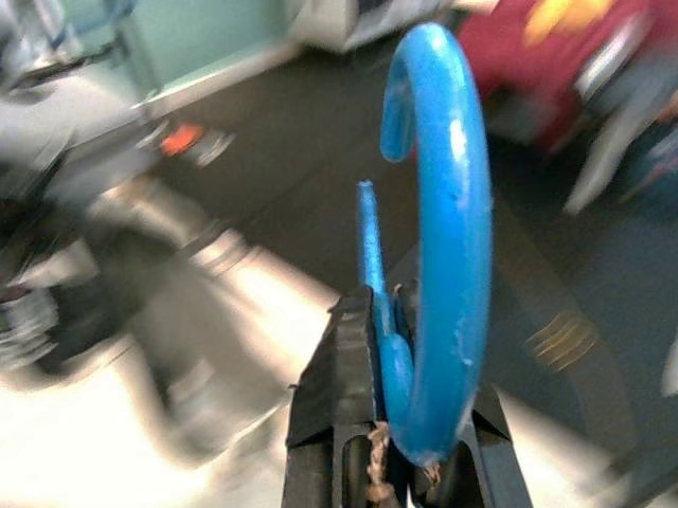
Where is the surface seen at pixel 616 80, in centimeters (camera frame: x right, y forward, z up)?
(63.1, 97.5, 38.8)

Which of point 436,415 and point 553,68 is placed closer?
point 436,415

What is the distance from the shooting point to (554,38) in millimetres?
994

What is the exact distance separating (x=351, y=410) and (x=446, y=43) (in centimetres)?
5.6

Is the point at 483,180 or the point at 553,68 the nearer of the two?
the point at 483,180

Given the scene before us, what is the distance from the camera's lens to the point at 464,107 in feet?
0.185

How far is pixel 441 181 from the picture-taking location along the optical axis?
0.179 ft

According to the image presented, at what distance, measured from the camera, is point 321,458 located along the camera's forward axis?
6.1 cm

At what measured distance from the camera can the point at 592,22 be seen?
957mm

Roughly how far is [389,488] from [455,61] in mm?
61

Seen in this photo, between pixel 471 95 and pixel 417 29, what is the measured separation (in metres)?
0.020

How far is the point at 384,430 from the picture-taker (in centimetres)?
6.2

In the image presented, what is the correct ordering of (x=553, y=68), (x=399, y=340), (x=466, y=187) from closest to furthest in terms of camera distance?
(x=466, y=187)
(x=399, y=340)
(x=553, y=68)

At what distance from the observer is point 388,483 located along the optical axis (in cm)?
6.1

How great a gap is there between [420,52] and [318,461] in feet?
0.202

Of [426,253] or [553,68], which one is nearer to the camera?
[426,253]

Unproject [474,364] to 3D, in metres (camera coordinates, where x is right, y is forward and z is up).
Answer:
(0.018, 0.057, -0.015)

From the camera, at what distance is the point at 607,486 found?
29.79 inches

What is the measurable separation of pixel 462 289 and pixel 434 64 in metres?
0.032

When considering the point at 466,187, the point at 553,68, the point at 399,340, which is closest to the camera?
the point at 466,187

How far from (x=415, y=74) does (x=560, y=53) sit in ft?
3.708

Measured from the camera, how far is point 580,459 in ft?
2.576

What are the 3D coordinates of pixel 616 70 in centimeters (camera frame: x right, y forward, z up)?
(61.0, 94.2, 39.8)
